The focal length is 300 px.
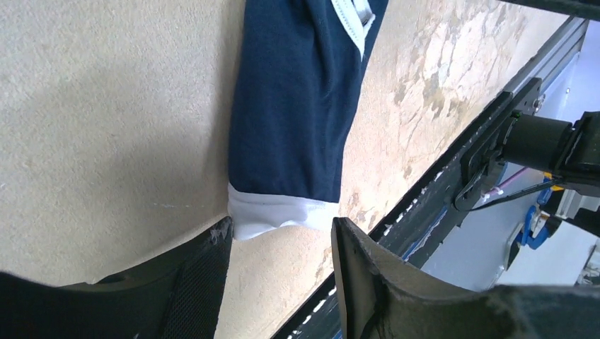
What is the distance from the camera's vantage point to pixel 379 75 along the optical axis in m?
0.20

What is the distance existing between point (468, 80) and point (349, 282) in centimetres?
26.6

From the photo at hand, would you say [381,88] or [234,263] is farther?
[381,88]

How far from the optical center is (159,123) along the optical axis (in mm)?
124

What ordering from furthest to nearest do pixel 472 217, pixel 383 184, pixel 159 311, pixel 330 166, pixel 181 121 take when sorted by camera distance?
pixel 472 217
pixel 383 184
pixel 330 166
pixel 181 121
pixel 159 311

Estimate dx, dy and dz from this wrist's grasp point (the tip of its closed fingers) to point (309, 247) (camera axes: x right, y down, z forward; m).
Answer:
(0.011, 0.029, 0.072)

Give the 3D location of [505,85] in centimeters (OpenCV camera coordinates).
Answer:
(24.9, -10.8, 37.3)

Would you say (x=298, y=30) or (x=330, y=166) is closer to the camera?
(x=298, y=30)

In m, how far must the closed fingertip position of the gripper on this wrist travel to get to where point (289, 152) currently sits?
0.04

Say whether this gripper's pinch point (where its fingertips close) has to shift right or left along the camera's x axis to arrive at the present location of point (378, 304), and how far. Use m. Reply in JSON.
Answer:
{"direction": "right", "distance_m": 0.027}

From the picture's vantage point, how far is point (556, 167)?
0.34 m

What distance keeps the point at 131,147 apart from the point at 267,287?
128 mm

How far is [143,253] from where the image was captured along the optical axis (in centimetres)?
13.8

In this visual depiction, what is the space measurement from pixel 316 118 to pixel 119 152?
0.09 meters

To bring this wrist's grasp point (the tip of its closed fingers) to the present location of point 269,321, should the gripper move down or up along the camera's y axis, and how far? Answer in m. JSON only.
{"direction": "down", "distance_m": 0.083}

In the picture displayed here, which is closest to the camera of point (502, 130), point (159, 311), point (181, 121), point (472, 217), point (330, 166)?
point (159, 311)

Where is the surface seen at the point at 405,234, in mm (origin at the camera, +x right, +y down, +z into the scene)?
(105, 65, 314)

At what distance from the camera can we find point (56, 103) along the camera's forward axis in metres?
0.10

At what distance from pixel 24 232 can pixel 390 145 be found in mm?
222

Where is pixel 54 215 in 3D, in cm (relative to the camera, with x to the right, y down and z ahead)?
(-9.2, 1.6, 11.1)

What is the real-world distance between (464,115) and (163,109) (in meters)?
0.30

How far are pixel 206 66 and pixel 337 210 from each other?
0.457 ft

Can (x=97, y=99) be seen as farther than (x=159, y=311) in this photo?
Yes

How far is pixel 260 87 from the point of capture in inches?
5.37

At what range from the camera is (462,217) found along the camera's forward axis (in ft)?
1.32

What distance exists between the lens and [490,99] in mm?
355

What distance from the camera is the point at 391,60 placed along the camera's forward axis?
0.682ft
